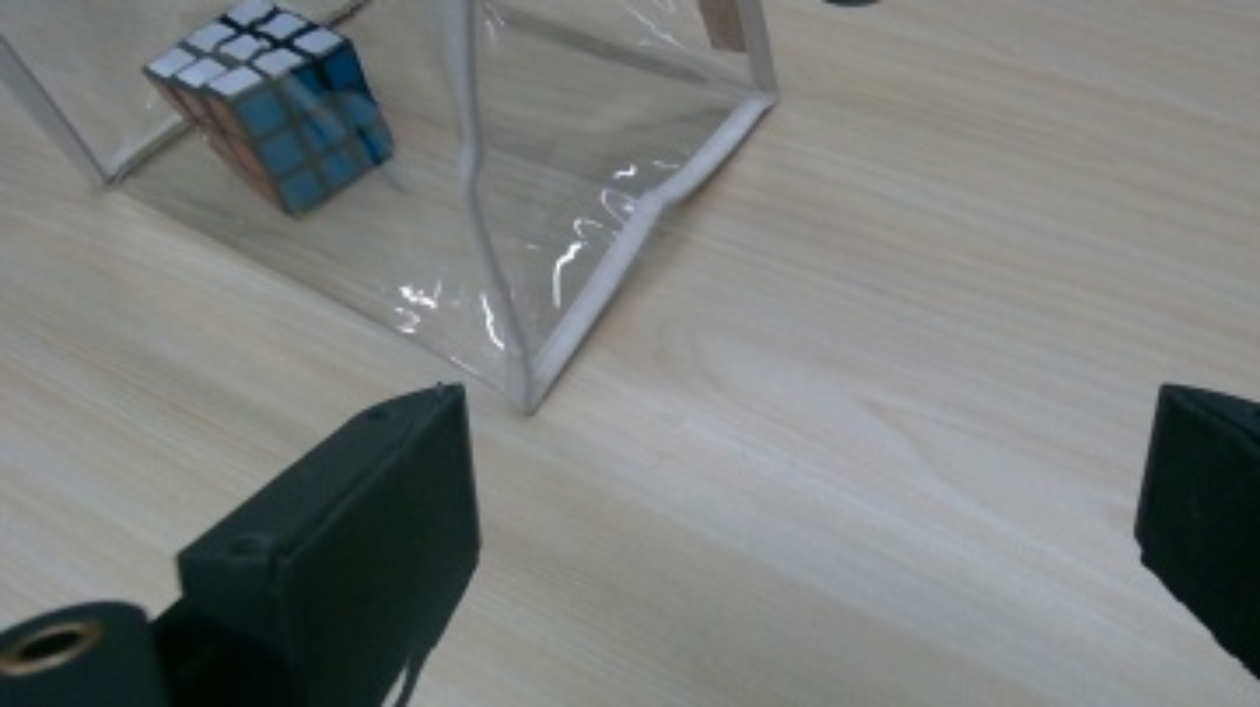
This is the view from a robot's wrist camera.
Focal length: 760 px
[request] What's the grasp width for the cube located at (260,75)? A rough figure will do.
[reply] Roughly 7 centimeters
